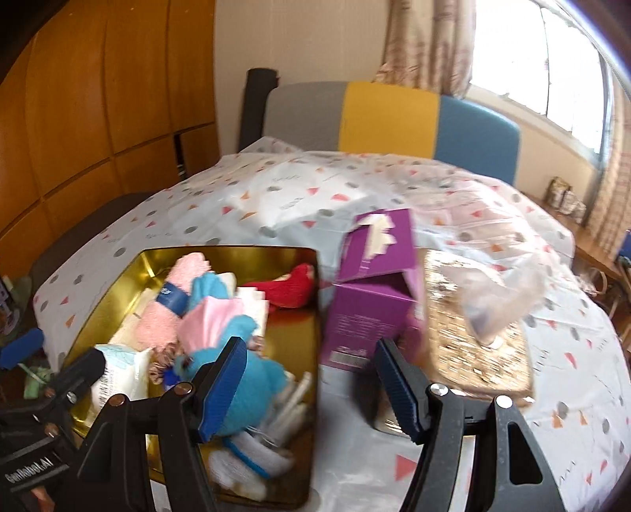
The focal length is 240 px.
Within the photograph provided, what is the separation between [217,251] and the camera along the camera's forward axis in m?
0.311

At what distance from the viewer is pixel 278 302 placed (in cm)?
26.1

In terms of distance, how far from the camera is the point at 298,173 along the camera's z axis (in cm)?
58.5

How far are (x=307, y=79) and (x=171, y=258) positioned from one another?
1.168 m

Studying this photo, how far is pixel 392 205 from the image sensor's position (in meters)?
0.571

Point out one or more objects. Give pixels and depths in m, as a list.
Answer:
- purple box (371, 299): 0.163 m

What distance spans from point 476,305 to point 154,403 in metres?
0.203

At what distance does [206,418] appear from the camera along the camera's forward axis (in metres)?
0.063

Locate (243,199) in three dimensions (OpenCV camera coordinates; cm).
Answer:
(-15.3, -17.5, 52.8)

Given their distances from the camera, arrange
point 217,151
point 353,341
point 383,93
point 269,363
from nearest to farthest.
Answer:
point 269,363, point 353,341, point 383,93, point 217,151

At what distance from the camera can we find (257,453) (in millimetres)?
127

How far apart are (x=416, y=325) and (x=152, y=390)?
26.2 cm

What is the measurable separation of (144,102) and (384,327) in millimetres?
1313

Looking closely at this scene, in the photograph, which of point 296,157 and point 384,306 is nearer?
point 384,306

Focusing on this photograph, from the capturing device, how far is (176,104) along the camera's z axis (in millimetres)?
907

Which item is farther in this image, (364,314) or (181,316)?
(181,316)

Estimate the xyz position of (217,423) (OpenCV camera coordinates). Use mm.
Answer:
(-33, 53, 70)

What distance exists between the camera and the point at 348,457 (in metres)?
0.164
